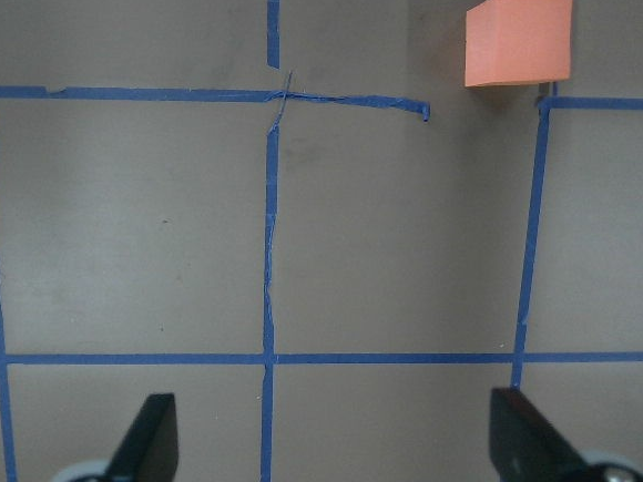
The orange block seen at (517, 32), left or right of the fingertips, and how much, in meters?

That's 0.151 meters to the right.

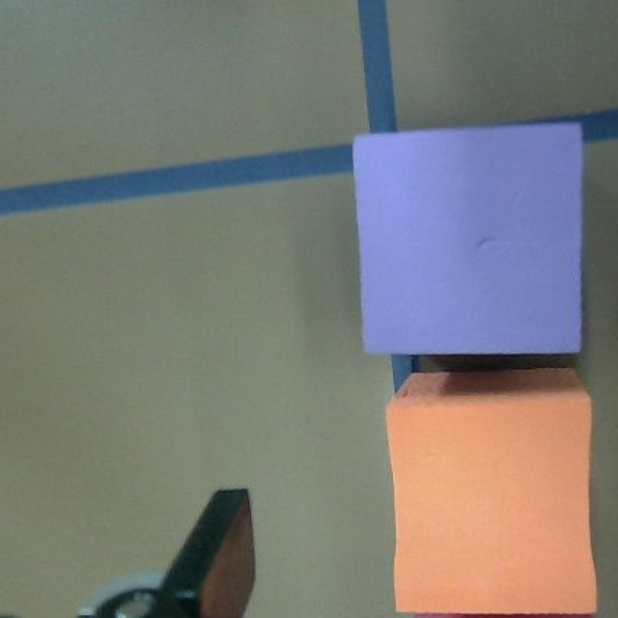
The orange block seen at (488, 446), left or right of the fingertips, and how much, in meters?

That's 0.010 meters to the right.

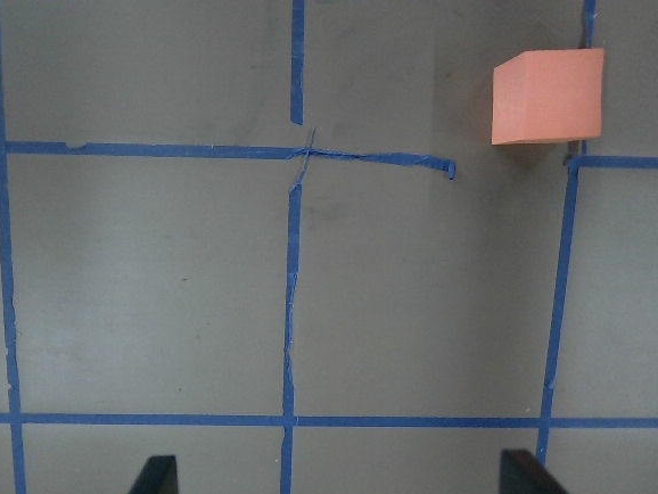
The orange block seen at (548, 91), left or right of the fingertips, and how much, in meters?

That's 0.167 meters to the right.

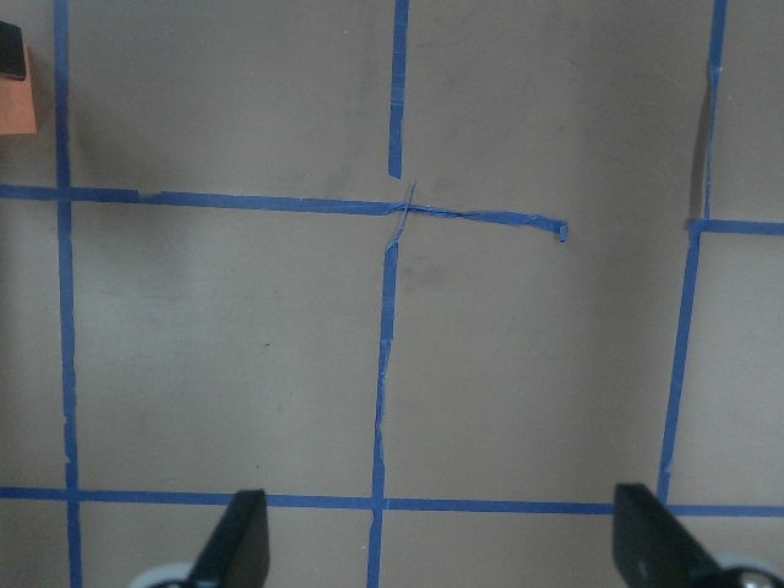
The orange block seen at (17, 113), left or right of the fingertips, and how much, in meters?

That's 0.276 meters to the left.

